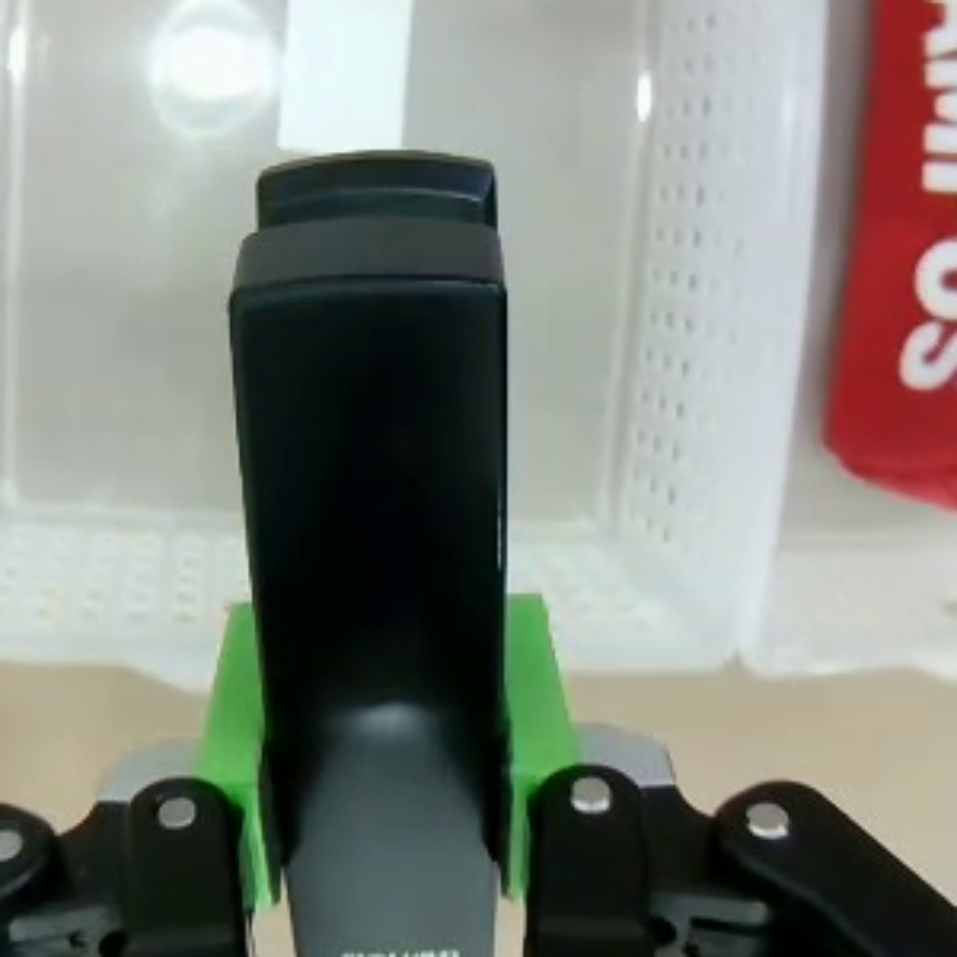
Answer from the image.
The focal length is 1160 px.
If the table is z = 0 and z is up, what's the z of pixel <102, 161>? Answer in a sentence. Its height is 0 mm.
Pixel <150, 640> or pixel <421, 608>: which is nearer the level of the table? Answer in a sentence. It's pixel <150, 640>.
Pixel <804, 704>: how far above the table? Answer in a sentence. Its height is 0 mm.
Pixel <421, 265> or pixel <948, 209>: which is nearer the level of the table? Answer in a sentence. It's pixel <948, 209>.
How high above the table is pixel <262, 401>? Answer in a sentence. It's 228 mm up.
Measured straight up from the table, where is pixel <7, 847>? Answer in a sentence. Its height is 241 mm.
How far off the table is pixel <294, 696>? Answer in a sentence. Its height is 223 mm.
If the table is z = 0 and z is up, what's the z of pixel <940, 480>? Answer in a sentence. Its height is 64 mm.
